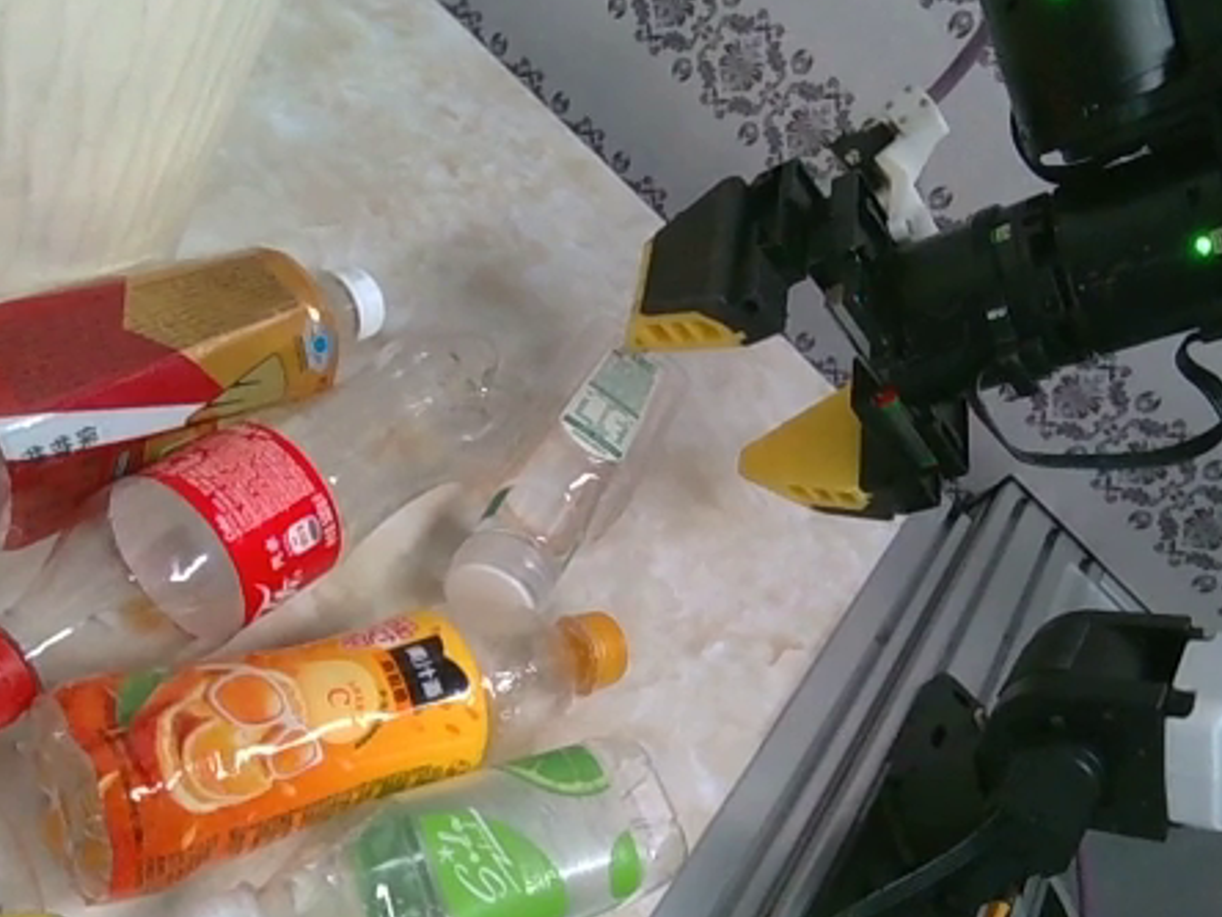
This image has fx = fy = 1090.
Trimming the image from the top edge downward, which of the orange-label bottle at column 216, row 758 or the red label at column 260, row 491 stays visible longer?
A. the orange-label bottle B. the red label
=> A.
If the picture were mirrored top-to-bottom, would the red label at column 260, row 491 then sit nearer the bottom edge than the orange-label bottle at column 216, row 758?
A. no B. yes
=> B.
